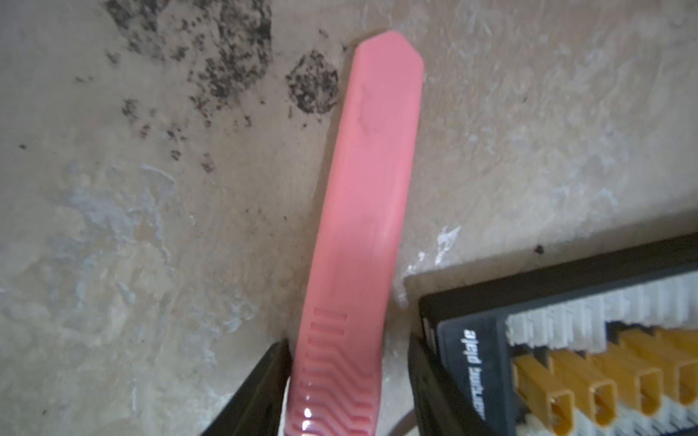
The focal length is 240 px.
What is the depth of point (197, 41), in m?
0.083
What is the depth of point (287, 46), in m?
0.085
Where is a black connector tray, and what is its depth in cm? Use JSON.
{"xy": [567, 340], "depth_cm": 8.5}
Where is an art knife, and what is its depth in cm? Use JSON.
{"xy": [370, 180], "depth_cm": 8.0}
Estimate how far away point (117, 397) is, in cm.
9.9
